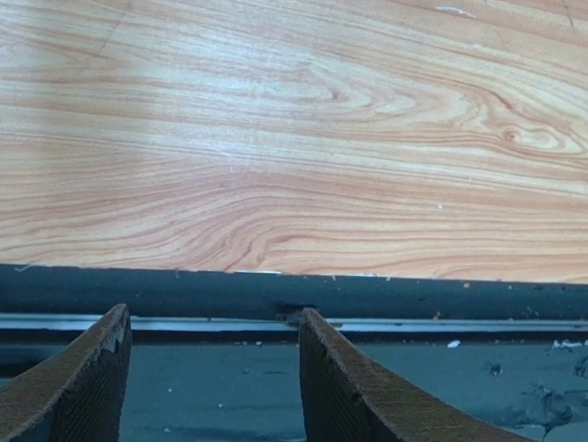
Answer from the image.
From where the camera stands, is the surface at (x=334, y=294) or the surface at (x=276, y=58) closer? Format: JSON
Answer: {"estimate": "surface at (x=276, y=58)"}
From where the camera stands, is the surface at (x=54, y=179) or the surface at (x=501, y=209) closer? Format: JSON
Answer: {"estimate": "surface at (x=54, y=179)"}
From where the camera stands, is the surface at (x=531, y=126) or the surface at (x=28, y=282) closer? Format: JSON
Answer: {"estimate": "surface at (x=28, y=282)"}
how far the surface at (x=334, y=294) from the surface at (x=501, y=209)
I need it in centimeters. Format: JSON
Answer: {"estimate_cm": 8.8}
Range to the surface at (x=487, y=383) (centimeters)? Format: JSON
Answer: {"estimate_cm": 34.4}
